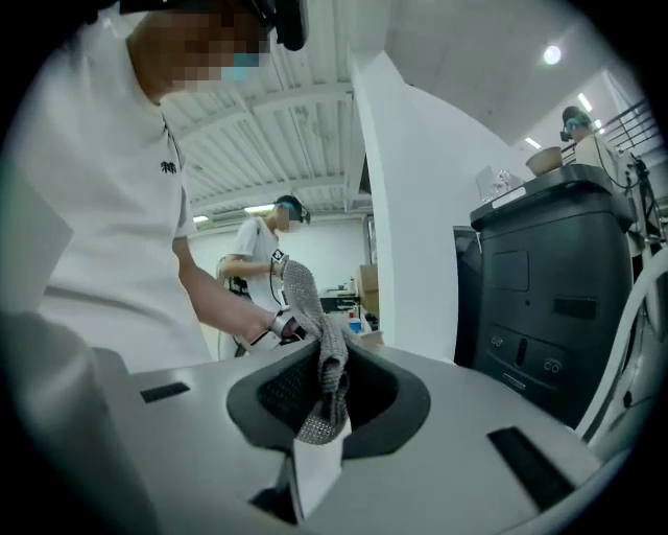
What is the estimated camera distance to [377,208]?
61.4 centimetres

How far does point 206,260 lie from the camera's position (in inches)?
129.29

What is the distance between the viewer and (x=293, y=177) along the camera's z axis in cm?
264.3

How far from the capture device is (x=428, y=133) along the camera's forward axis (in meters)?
0.49

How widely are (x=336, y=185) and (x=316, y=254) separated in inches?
63.07

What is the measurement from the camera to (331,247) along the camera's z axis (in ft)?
11.92

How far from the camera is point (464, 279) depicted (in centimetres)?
70.9

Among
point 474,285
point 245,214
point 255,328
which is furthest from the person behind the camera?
point 245,214

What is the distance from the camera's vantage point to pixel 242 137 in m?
1.55

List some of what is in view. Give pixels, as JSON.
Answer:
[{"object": "cloth", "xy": [321, 366]}]

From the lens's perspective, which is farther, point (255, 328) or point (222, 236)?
point (222, 236)

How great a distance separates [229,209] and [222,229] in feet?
1.63

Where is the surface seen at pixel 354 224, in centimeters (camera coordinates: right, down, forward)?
(49.2, -94.6, 361.5)

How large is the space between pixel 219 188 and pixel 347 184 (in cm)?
253.5

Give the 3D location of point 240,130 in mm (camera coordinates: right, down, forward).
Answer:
(-1147, -1661, 1425)

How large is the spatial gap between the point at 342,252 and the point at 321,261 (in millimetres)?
530

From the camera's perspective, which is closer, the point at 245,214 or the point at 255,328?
the point at 255,328

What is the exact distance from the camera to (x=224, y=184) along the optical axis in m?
2.50
